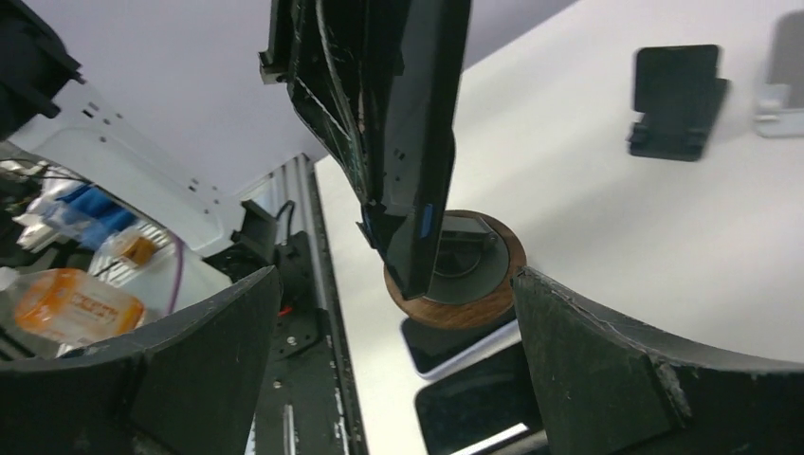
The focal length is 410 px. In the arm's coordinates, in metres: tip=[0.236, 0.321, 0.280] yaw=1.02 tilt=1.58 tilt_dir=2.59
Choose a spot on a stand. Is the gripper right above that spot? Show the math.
Stand: at (467, 299)
Spot straight below the gripper: (538, 436)
Error right in the picture ≈ -0.001 m
Error up in the picture ≈ 0.043 m
Picture right, in the arm's axes = (cos(yaw), sin(yaw)) = (cos(1.02), sin(1.02)) = (0.523, 0.852)
Picture up, in the arm's axes = (-sin(yaw), cos(yaw)) = (-0.852, 0.523)
Move = error right × picture right + error up × picture up = -0.001 × (0.523, 0.852) + 0.043 × (-0.852, 0.523) = (-0.037, 0.022) m
Goal = tip + move = (0.236, 0.321) + (-0.037, 0.022) = (0.199, 0.343) m
Length of the move = √((-0.037)² + 0.022²) = 0.043 m
Lined up (within 0.02 m)? 0.043 ≥ 0.02, so no
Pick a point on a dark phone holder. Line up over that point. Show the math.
Dark phone holder: at (679, 87)
Spot straight below the gripper: (538, 436)
Error right in the picture ≈ 0.204 m
Error up in the picture ≈ 0.267 m
Picture right, in the arm's axes = (cos(yaw), sin(yaw)) = (cos(1.02), sin(1.02)) = (0.523, 0.852)
Picture up, in the arm's axes = (-sin(yaw), cos(yaw)) = (-0.852, 0.523)
Move = error right × picture right + error up × picture up = 0.204 × (0.523, 0.852) + 0.267 × (-0.852, 0.523) = (-0.121, 0.313) m
Goal = tip + move = (0.236, 0.321) + (-0.121, 0.313) = (0.115, 0.634) m
Length of the move = √((-0.121)² + 0.313²) = 0.336 m
Lined up to begin with (within 0.02 m)? 0.336 ≥ 0.02, so no
